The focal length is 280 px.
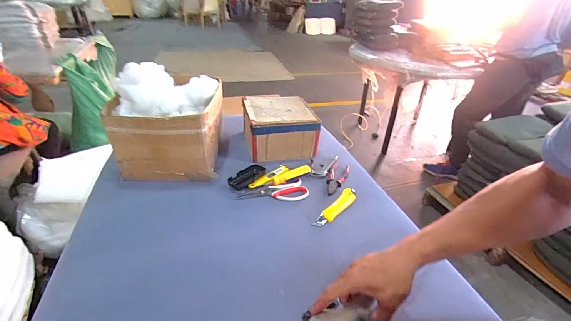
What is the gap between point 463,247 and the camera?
0.370 metres

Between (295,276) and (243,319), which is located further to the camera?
(295,276)

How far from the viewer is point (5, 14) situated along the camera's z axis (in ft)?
5.736

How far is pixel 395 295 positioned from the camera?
1.207 feet

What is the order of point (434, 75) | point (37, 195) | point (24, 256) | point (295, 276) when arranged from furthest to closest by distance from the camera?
point (434, 75), point (37, 195), point (24, 256), point (295, 276)

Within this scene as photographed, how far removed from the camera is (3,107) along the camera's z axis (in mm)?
1376

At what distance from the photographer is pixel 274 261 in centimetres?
55.6

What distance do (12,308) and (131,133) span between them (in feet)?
3.026

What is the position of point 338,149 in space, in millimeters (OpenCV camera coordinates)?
(182, -38, 958)

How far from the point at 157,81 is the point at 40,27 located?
195.4 cm

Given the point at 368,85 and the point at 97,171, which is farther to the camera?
the point at 368,85

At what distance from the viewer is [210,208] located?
68.3 cm

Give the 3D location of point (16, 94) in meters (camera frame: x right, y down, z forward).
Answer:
(-1.361, -0.332, 1.416)

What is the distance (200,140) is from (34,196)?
1107 mm

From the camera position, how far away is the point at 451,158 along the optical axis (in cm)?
225.8

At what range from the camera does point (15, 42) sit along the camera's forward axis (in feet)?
6.294

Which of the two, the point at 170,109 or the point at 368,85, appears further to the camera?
the point at 368,85

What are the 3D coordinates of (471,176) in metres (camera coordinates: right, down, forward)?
(1.154, 0.101, 1.742)

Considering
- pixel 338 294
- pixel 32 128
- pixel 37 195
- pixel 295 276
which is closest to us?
pixel 338 294

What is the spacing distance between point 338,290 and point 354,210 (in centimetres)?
31.9

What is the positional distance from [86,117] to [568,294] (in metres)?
2.924

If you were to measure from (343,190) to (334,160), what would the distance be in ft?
0.471

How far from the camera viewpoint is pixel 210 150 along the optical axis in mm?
747
